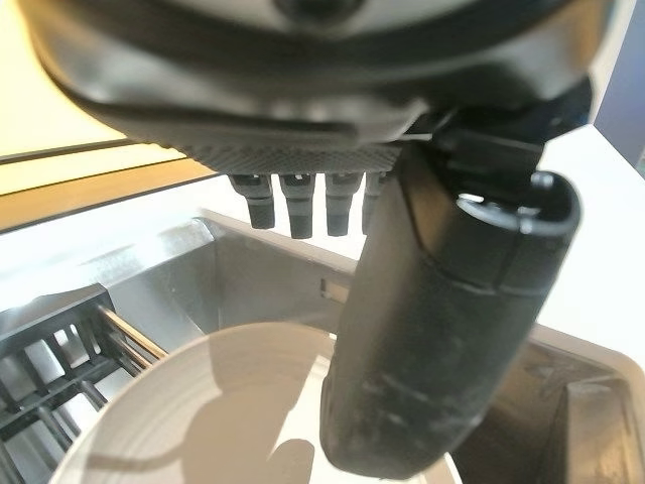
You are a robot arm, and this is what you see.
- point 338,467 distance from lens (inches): 3.7
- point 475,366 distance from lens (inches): 2.4
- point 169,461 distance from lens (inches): 7.3
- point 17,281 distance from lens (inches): 9.7
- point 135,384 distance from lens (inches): 7.3
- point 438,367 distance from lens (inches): 2.5
